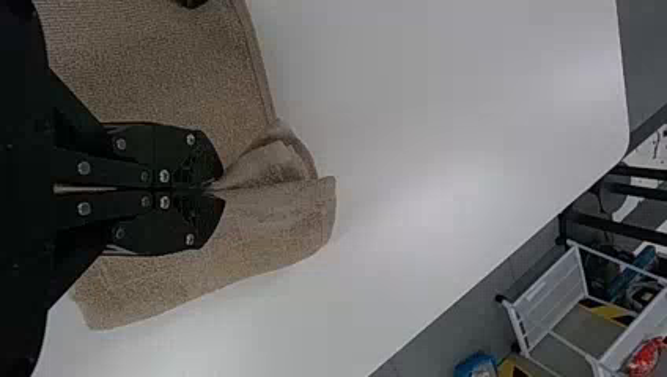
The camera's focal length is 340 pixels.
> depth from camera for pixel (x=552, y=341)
Approximately 185.9 cm.
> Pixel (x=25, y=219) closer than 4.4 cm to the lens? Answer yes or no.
No
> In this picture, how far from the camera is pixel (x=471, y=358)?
Depth: 176.4 cm.
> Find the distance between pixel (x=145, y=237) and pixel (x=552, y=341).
Approximately 228.7 cm.
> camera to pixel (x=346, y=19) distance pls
I'd say 32.4 cm.
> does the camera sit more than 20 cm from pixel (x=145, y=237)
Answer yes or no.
No
